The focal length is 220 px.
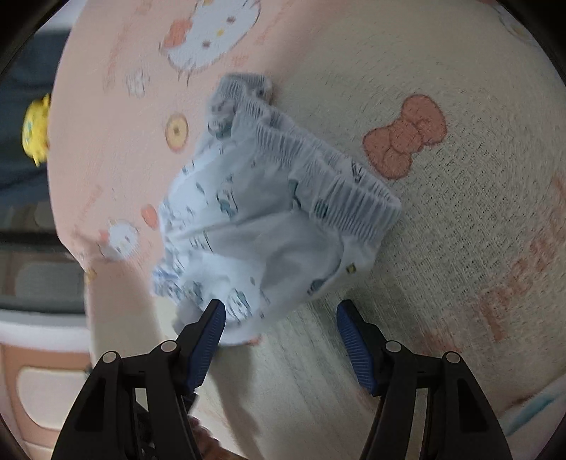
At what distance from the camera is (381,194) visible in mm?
94

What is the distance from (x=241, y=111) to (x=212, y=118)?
0.032 metres

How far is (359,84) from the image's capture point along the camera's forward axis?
0.098 m

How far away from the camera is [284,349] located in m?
0.163

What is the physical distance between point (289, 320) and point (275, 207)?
85mm

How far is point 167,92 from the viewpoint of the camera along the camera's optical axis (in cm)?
24.5

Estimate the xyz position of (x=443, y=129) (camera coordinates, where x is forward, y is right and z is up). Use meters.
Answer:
(0.071, 0.075, 0.053)

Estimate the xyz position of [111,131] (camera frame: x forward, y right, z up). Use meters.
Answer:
(0.310, -0.365, 0.238)

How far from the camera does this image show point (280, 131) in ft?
0.418

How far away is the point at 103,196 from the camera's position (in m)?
0.429

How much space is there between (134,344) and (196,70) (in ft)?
1.995

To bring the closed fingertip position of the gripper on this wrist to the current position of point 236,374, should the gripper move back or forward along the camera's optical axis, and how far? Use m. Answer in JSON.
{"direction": "forward", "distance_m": 0.096}

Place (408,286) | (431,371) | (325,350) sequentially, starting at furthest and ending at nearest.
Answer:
(325,350) > (408,286) > (431,371)

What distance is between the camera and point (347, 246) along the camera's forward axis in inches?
4.22

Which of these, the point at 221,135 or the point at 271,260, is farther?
the point at 221,135

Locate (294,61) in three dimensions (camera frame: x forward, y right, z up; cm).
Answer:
(13.6, 1.0, 15.2)

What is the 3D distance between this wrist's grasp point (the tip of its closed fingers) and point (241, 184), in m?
0.086

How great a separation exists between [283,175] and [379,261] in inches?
2.98

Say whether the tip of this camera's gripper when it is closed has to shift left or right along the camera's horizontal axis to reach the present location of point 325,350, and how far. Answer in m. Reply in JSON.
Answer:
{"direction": "right", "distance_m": 0.027}

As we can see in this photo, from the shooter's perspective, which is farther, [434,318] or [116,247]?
[116,247]

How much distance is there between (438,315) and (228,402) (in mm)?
302

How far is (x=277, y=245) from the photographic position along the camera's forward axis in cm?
12.2

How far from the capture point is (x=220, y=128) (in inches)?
6.65

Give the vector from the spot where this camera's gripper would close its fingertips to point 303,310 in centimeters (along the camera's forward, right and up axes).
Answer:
(2.0, 1.3, -1.1)

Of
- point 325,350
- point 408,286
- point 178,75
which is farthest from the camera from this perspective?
point 178,75

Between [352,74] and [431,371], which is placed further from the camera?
[352,74]

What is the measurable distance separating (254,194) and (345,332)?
101 millimetres
